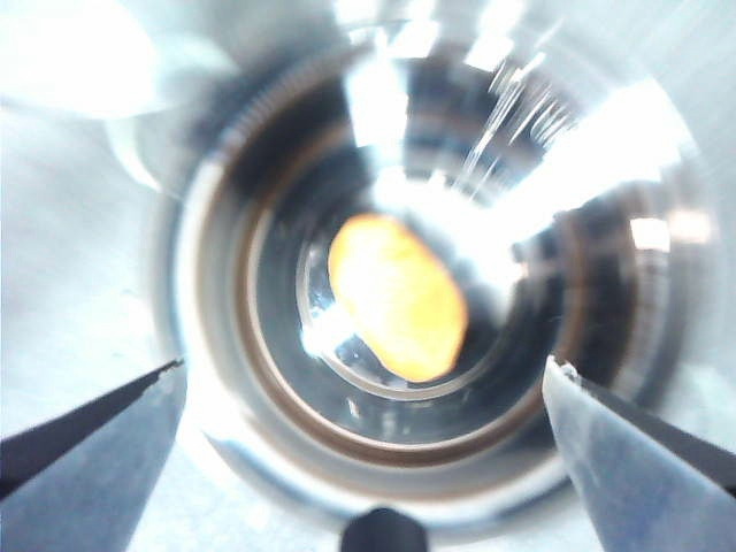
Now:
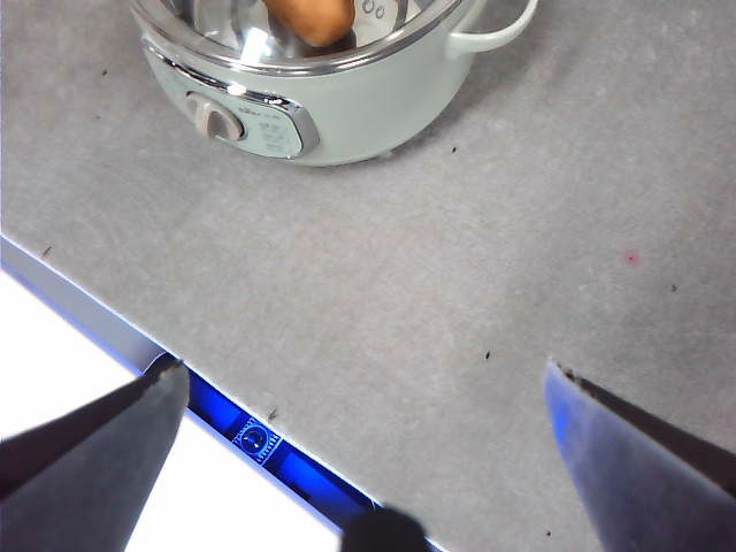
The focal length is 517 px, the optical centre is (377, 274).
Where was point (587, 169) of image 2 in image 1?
hidden
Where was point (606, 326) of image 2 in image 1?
out of view
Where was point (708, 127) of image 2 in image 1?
out of view
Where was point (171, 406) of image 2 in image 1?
on the gripper
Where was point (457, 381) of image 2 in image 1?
out of view
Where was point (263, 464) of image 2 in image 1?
out of view
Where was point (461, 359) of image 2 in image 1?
out of view
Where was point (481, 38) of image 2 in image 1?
hidden
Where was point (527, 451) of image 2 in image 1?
out of view
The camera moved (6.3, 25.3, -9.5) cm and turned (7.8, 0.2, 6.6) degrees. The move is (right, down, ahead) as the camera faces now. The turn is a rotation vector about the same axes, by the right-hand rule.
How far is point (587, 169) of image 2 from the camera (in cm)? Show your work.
Match in image 1: hidden, so can't triangulate
Depth ≈ 41.5 cm
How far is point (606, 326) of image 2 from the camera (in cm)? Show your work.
Match in image 1: out of view, so can't triangulate
Depth ≈ 38.7 cm
